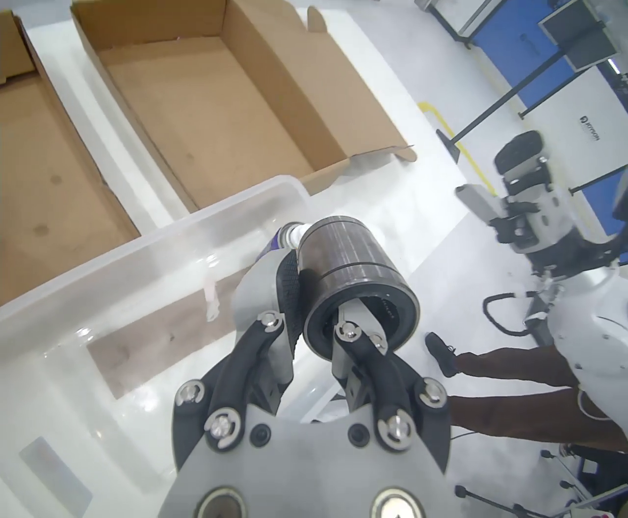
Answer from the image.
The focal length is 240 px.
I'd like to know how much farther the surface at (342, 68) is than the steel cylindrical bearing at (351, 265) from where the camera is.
36.3 centimeters
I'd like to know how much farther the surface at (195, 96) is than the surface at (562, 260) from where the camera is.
8.6 centimeters
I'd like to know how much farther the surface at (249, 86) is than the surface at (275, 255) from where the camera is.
24.1 centimeters
